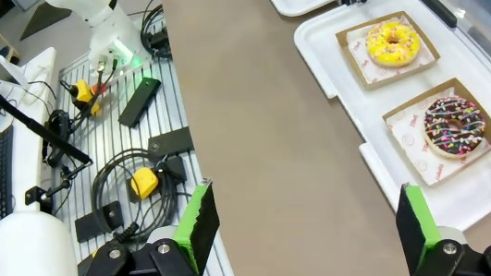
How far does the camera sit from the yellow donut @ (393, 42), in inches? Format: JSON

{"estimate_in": 22.0}

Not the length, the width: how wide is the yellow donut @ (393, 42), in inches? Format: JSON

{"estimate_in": 3.6}

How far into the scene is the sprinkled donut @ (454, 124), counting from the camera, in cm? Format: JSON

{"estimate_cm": 43.5}

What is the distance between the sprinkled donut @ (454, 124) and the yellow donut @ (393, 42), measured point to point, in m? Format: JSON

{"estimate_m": 0.190}

